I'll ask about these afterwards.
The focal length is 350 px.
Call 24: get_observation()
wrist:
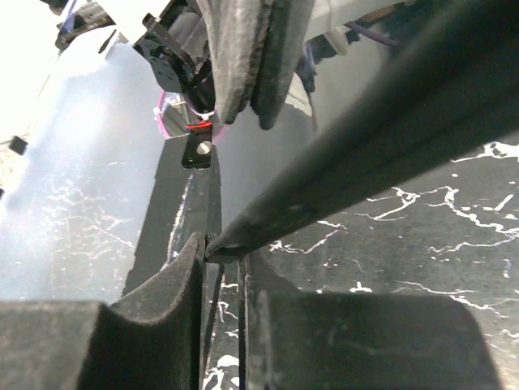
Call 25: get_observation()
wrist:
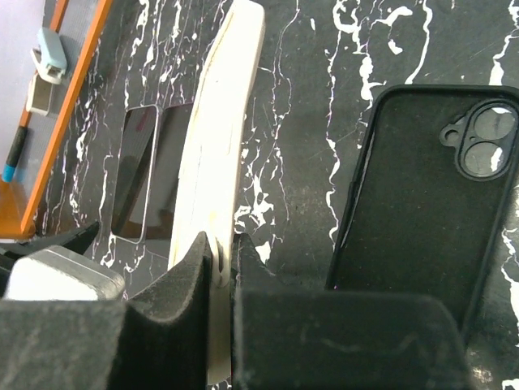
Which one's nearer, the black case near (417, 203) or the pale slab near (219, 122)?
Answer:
The pale slab, it seems.
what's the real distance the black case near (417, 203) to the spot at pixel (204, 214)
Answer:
I get 12.6 cm.
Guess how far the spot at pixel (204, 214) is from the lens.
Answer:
Maybe 12.6 cm.
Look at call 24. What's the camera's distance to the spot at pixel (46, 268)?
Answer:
Around 46.6 cm.
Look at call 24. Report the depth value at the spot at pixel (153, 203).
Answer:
Depth: 43.6 cm.
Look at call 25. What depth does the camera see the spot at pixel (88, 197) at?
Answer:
46.0 cm, roughly.
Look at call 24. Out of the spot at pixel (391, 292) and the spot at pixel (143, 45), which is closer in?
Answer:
That would be the spot at pixel (391, 292).
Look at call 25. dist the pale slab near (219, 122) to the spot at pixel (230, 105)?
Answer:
Looks like 0.7 cm.
